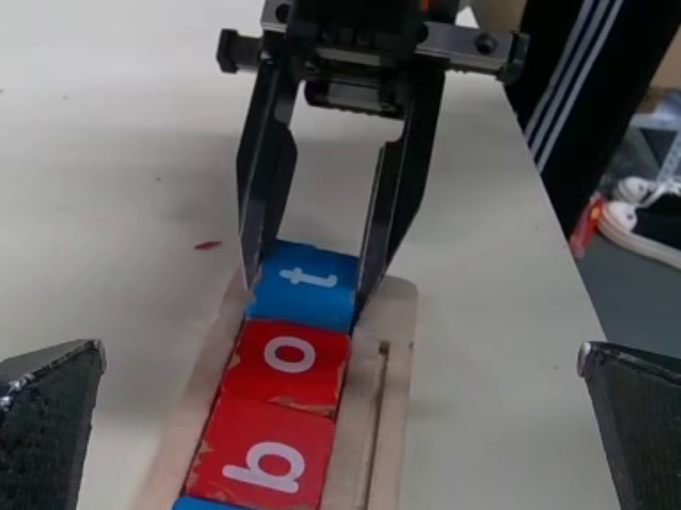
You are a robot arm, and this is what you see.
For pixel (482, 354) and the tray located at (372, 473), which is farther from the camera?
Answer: Pixel (482, 354)
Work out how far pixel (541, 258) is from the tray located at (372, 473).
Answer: About 0.128 metres
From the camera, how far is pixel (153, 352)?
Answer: About 0.205 metres
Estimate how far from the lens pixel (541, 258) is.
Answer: About 0.272 metres
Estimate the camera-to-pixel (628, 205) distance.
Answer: About 1.532 metres
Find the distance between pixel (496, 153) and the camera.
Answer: About 0.336 metres
